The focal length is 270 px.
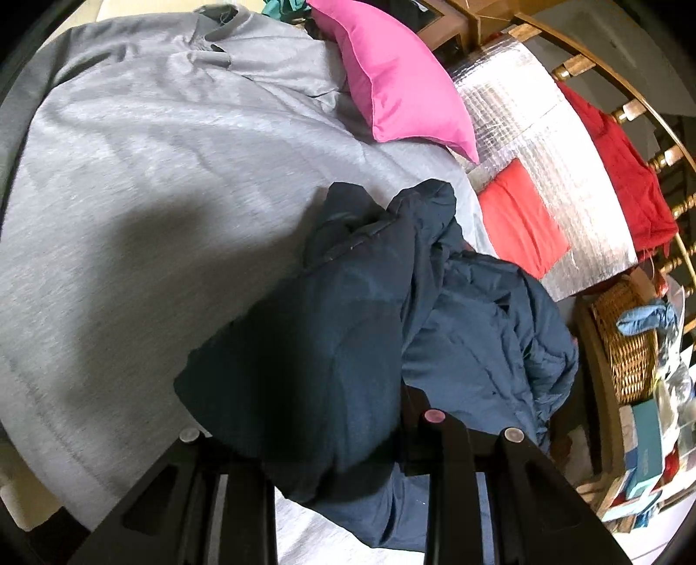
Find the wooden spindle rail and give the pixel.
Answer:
(631,111)

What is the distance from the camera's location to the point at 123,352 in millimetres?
98

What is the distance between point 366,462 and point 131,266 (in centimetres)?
15.1

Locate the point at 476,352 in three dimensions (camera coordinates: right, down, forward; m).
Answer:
(0.097, 0.041, 0.182)

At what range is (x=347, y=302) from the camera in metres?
0.100

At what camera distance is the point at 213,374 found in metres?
0.078

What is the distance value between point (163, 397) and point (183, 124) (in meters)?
0.221

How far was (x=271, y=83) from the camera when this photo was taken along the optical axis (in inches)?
11.30

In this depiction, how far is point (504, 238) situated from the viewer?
0.724m

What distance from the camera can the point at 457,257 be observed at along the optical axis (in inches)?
9.27

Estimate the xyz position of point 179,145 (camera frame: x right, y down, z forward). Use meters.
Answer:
(-0.136, -0.123, 0.157)

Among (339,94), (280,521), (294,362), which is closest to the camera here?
(294,362)

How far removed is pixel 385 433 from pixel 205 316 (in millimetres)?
112

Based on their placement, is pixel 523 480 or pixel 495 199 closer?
pixel 523 480

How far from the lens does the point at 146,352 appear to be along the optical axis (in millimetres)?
107

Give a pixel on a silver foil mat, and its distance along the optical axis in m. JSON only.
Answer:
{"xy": [544, 144], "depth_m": 0.637}

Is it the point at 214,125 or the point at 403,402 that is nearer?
the point at 403,402

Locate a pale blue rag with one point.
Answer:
(644,320)

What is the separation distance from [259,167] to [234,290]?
120mm

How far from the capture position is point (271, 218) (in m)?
0.188
